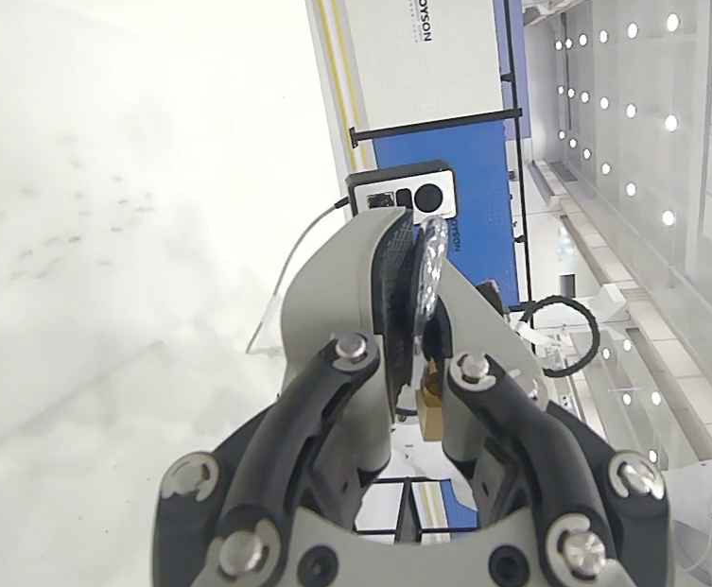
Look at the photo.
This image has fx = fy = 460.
### Give me the range from the camera to the surface at x=433, y=1. Give it in m. Roughly is fine.
I'd say 2.5 metres.

### Determine whether the surface at x=645, y=112 or the surface at x=478, y=474 is closer to the camera.
The surface at x=478, y=474 is in front.

### Estimate depth: the surface at x=671, y=77. Give it in m. Roughly is fine.
The surface at x=671, y=77 sits about 5.0 metres away.

### Tell me the distance from the camera to the surface at x=490, y=356. Give it in m. Roughly is fine.
The surface at x=490, y=356 sits about 0.1 metres away.

### Find out if the surface at x=264, y=457 is farther than 0.2 metres from the camera
no

### How far is the surface at x=682, y=25 from where the picture was taken (m)? Roughly is fine.
The depth is 4.6 metres.

